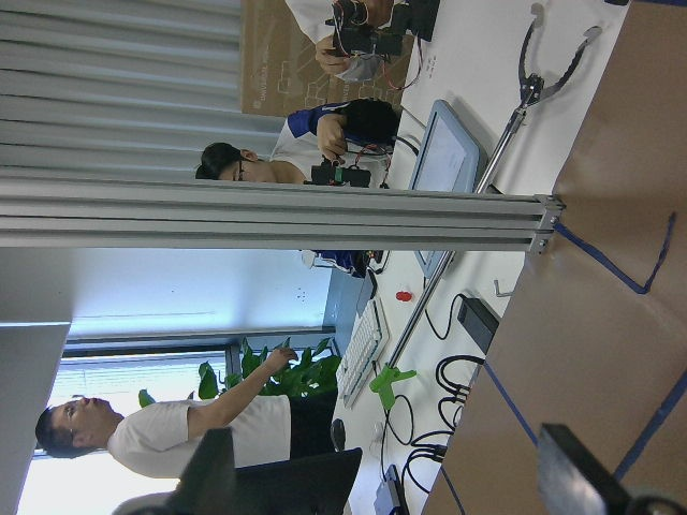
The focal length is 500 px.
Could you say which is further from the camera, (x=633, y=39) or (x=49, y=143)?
(x=49, y=143)

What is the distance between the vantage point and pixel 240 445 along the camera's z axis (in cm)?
164.0

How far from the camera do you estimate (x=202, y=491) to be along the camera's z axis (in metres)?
0.115

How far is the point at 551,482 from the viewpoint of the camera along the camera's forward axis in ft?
0.443

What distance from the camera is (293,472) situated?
100.0 centimetres

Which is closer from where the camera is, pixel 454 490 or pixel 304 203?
pixel 304 203

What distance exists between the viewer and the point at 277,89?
278.8cm

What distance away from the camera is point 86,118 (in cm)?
306.7

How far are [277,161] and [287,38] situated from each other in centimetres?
146.7

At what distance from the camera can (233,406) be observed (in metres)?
1.583

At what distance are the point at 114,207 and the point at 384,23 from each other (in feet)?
2.837

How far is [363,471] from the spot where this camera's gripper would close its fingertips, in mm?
1382

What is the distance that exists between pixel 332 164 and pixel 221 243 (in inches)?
33.85

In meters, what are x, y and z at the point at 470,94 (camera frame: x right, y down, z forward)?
(0.225, -0.293, 0.900)

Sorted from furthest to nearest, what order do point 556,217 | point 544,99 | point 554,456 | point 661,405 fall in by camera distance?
point 544,99 → point 556,217 → point 661,405 → point 554,456

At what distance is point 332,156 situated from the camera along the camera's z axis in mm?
1333

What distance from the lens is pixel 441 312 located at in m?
0.996

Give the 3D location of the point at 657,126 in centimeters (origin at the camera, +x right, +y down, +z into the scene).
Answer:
(28.3, -12.0, 45.2)

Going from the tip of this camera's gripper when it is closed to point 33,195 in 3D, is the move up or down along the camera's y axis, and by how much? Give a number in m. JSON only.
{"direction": "up", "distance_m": 0.110}

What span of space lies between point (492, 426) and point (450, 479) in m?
0.173

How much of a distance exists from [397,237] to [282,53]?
2.482 m

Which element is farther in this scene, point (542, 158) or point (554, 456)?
point (542, 158)

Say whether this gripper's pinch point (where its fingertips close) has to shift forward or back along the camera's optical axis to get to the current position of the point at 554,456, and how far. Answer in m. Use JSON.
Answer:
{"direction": "back", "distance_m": 0.027}

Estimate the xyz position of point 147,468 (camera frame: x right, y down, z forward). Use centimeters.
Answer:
(-58.6, 62.4, 147.3)

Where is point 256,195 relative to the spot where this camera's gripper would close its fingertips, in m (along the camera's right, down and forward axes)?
(-0.095, -0.115, 0.302)

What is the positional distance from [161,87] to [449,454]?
9.662 ft

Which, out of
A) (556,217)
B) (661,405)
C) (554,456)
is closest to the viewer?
(554,456)
